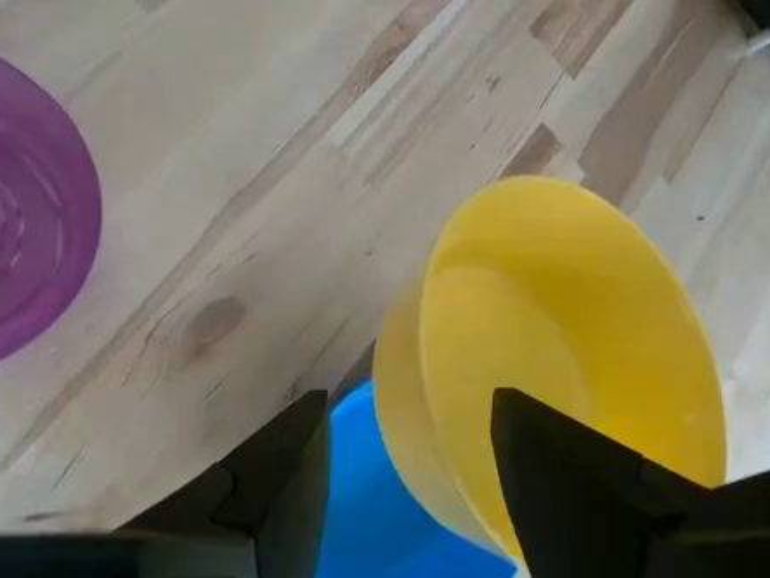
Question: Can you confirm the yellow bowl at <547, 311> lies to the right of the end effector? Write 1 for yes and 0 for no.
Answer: 1

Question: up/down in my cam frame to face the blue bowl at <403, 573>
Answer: Down.

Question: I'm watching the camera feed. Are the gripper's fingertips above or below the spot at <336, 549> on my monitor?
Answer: Above.

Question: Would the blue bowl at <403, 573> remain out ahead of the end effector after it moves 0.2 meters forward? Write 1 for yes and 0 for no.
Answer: 0

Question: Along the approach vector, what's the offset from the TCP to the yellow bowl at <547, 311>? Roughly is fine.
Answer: 0.10 meters.

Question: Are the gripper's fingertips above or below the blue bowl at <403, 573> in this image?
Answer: Above.

